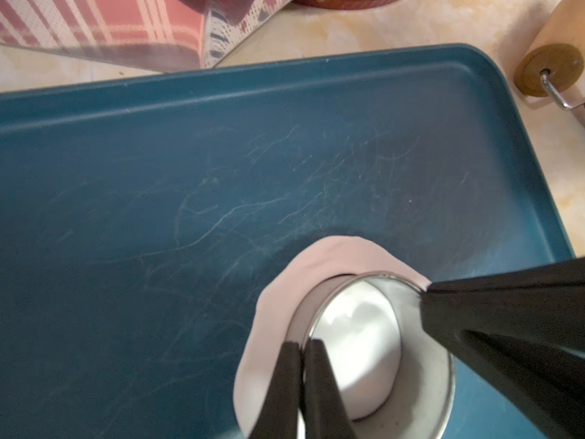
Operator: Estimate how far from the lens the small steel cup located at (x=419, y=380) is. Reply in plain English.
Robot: The depth at the small steel cup located at (x=419, y=380) is 11.5 centimetres.
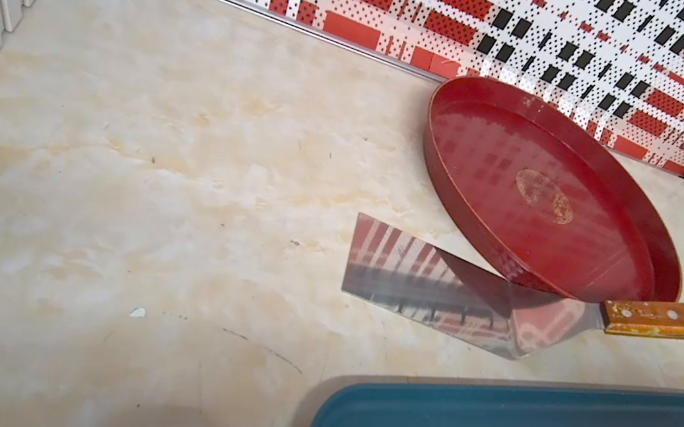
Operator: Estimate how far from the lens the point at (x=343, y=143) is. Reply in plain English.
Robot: The depth at the point at (x=343, y=143) is 37.6 centimetres.
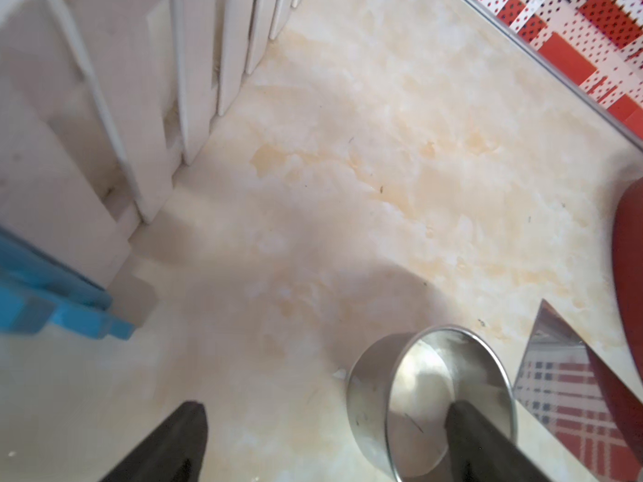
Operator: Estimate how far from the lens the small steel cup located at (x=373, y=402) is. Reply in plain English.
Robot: The depth at the small steel cup located at (x=373, y=402) is 12.9 centimetres.
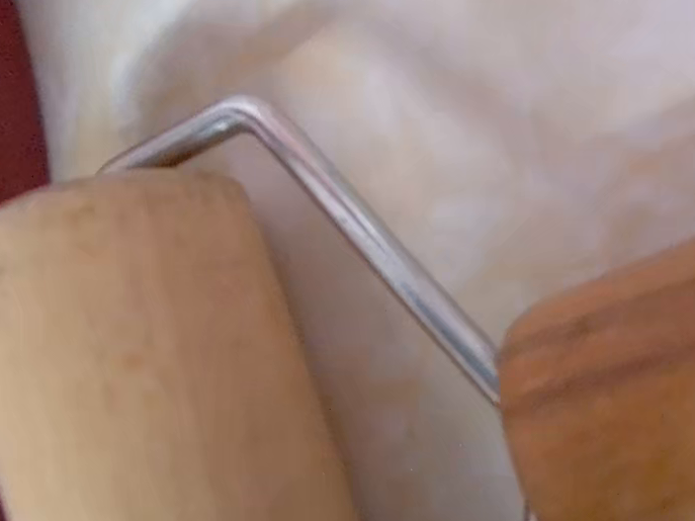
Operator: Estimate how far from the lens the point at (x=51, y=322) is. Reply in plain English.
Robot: The depth at the point at (x=51, y=322) is 9.4 centimetres.
